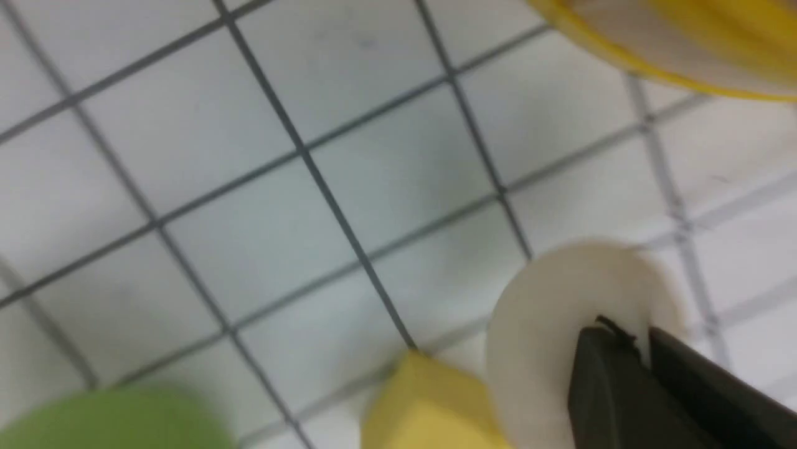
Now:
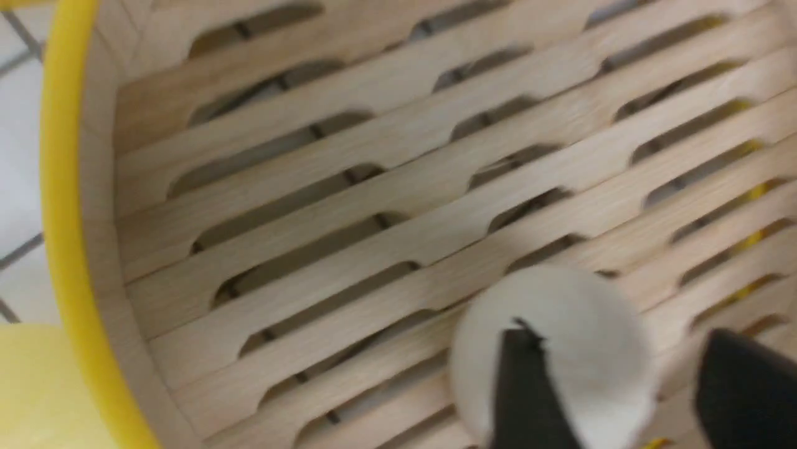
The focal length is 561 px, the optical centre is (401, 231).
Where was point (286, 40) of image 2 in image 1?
out of view
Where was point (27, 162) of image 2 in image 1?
out of view
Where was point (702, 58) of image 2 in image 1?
out of view
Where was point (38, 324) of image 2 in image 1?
out of view
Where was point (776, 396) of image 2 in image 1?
on the gripper
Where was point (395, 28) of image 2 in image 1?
out of view
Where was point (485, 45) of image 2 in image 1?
out of view
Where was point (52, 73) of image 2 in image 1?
out of view
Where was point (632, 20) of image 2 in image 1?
out of view
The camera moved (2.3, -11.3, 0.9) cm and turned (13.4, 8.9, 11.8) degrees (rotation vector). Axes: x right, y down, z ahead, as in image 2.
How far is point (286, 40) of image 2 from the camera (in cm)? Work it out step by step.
In image 1: out of view, so can't triangulate
Depth ≈ 14.3 cm
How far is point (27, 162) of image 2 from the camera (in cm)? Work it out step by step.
In image 1: out of view, so can't triangulate
Depth ≈ 15.0 cm
